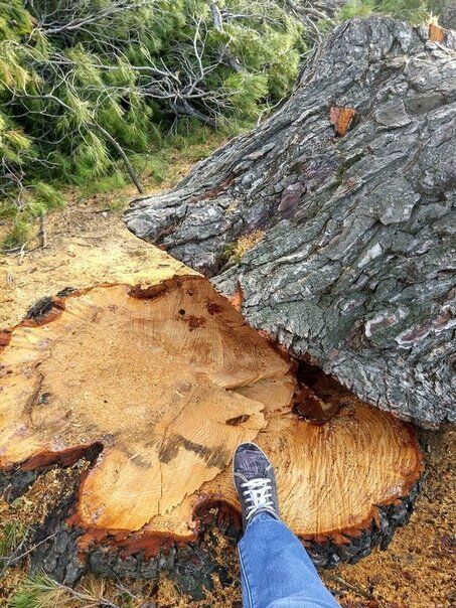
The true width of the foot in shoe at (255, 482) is 0.4 feet.
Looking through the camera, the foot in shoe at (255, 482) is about 5.7 feet away.
